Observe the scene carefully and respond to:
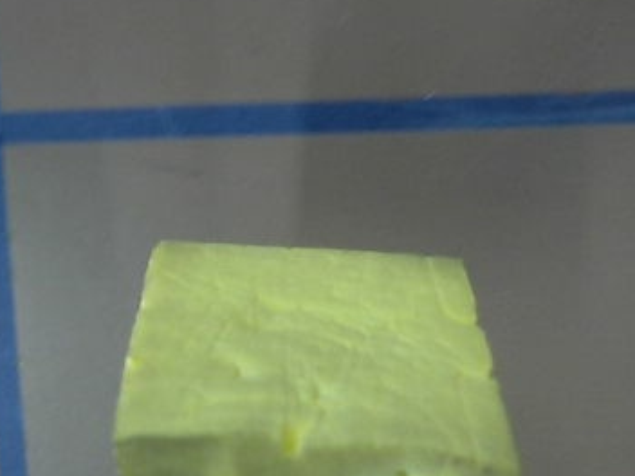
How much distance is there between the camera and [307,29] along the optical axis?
0.791 feet

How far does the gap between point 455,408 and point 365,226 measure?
12.9cm

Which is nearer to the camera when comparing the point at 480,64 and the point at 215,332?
the point at 215,332

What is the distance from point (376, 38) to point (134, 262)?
101mm

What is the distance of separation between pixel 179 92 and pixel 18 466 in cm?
13.7

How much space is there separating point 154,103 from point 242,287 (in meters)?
0.11

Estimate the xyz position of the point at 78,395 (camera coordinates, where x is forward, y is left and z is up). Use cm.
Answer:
(27.1, 7.8, -5.1)

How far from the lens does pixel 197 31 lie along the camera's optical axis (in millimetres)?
239

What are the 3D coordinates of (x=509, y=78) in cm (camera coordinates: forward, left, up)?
(25.0, -5.6, 4.7)

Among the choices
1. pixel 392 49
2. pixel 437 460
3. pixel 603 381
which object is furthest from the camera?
pixel 603 381

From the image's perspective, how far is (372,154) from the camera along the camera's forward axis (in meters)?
0.25

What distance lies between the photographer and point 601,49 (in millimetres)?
249

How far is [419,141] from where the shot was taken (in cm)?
25.3

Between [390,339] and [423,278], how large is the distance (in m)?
0.02

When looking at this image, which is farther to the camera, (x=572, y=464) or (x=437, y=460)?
(x=572, y=464)

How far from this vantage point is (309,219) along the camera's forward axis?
0.847ft

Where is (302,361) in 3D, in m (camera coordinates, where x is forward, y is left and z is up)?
(0.139, 0.003, -0.020)

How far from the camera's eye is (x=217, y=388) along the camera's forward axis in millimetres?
131

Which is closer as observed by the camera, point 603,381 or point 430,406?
point 430,406

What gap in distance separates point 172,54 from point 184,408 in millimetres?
140

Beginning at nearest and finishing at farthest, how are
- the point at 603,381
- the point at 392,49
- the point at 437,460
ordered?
1. the point at 437,460
2. the point at 392,49
3. the point at 603,381

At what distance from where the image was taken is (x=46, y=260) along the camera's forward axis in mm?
256

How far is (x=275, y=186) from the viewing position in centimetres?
25.4
